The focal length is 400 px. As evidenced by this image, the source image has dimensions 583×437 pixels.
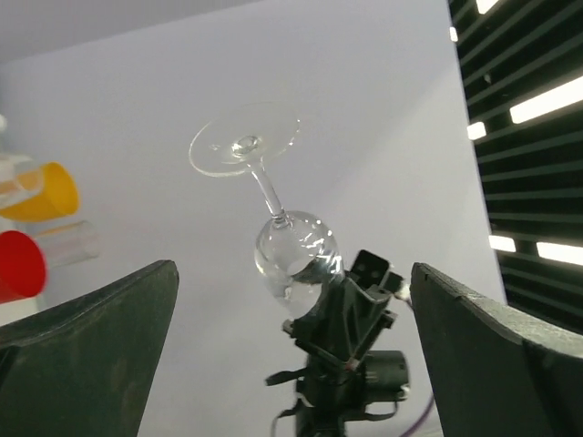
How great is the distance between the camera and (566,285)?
2.31 m

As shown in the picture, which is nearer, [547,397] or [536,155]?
[547,397]

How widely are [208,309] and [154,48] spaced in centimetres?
54.3

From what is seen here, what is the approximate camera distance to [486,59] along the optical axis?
8.844 ft

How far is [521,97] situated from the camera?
7.806ft

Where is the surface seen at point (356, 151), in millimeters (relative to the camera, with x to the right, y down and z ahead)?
(137, -140, 823)

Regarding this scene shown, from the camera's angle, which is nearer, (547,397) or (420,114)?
(547,397)

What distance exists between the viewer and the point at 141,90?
31.89 inches

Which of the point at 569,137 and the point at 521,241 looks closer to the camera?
the point at 569,137

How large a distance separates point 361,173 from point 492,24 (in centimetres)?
242.7

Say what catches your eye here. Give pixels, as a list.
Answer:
- wine glass [291,250]

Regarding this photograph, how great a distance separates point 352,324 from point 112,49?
756 mm

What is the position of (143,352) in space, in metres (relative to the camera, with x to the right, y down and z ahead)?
(-0.045, 0.041, 0.120)

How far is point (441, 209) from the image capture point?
0.83 m

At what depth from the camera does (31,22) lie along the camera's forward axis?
70.7 cm

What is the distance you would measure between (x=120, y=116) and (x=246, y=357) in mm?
551

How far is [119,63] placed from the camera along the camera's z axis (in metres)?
0.81

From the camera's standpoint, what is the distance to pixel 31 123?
0.80 m
